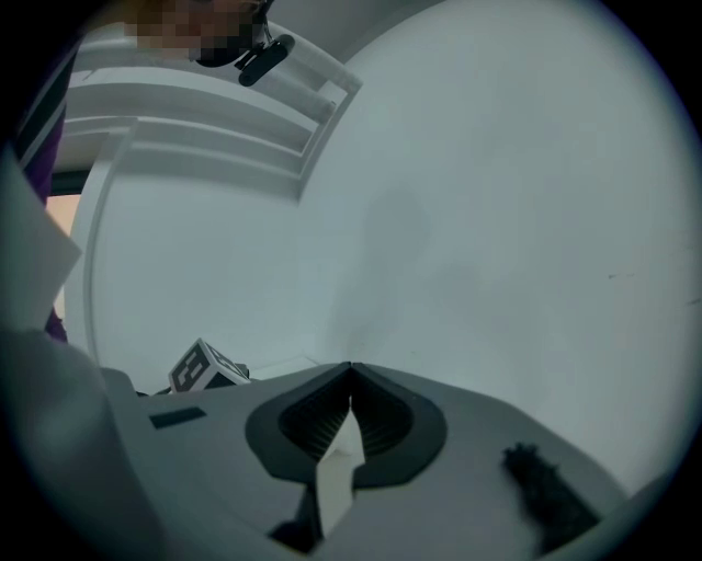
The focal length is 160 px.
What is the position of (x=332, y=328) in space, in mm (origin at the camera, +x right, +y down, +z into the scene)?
(-73, 188, 613)

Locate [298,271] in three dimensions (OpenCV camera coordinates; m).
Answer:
(-0.270, -0.039, 0.816)

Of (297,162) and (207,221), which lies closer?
(207,221)

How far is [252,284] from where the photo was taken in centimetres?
65.8

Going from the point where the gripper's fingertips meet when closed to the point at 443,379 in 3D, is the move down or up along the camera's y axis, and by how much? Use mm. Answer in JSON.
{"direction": "down", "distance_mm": 177}

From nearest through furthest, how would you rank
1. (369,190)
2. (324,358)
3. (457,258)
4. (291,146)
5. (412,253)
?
(457,258) < (412,253) < (369,190) < (324,358) < (291,146)

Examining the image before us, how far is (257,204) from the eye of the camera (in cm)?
69.3

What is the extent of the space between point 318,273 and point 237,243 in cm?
38.1

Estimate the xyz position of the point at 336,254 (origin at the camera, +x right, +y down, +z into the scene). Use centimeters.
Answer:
(-5.9, -9.0, 60.7)

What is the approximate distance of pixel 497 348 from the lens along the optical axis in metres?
0.244

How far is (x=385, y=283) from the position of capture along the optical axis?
44.7 cm

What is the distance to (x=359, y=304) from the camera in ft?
1.694

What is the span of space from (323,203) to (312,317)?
50.7 centimetres

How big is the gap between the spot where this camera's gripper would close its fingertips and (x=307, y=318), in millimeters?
683

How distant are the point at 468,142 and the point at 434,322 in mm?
432

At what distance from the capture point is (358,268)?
52.5 cm

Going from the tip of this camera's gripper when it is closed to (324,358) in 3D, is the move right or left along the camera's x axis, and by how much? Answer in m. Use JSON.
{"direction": "left", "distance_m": 0.110}

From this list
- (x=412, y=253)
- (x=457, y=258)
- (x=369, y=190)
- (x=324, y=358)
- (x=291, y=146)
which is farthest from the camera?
(x=291, y=146)

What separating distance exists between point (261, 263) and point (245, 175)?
448 mm

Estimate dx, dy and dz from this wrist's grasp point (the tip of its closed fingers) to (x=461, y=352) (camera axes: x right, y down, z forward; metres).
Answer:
(0.237, 0.102, 0.189)

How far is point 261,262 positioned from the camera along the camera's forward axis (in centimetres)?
69.8

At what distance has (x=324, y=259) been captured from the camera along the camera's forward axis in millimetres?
663

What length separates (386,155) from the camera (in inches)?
17.44

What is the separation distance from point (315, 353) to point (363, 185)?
2.310ft

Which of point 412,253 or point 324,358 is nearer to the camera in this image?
point 412,253

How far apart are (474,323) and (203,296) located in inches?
33.52

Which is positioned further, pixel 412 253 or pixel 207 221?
pixel 207 221
